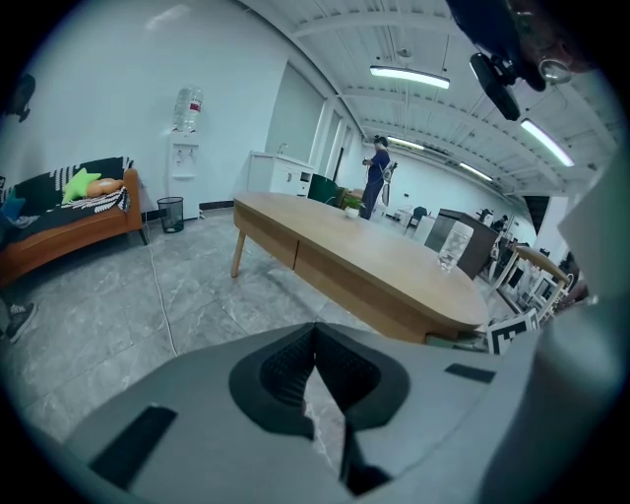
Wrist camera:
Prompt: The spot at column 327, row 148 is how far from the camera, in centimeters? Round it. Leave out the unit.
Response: 346

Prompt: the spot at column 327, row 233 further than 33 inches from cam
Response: nope

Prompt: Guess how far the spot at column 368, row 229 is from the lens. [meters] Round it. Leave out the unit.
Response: 0.53

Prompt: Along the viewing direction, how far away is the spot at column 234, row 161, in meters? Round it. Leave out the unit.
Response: 1.61

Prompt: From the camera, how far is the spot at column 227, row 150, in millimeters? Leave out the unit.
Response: 1449

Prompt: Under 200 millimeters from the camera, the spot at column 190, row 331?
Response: nope

